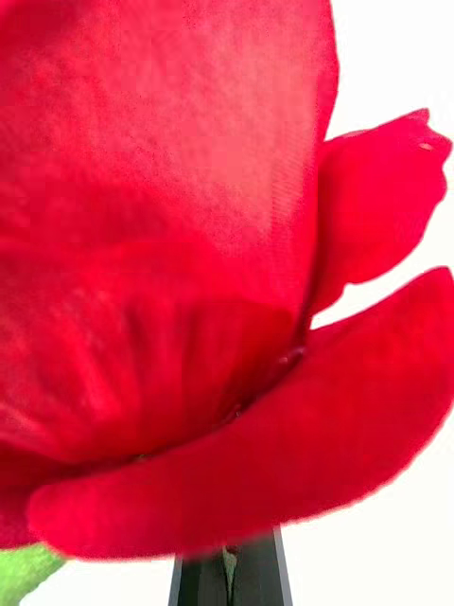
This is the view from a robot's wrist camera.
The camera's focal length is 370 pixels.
At what distance from the camera does the spot at (427, 63) appear, in millimetres? 82 millimeters.
At what distance from the camera does the spot at (342, 572) appear, in millimetres? 128 millimeters.
At what distance from the camera does the spot at (363, 542) appear, in millimetres? 122 millimeters.
At what distance from the camera does the spot at (434, 511) appear, in millimetres? 119 millimeters.
At what distance from the camera does the spot at (91, 569) appear, in millimetres? 134 millimeters.
At what distance from the camera does the spot at (375, 577) appear, in millimetres? 128 millimeters.
If I drew a straight line from the spot at (342, 572) to the spot at (328, 547), how long would it be, in millimetres? 14 millimeters.
Along the viewing direction, how far away is the spot at (328, 547), in millimetres? 123 millimeters.
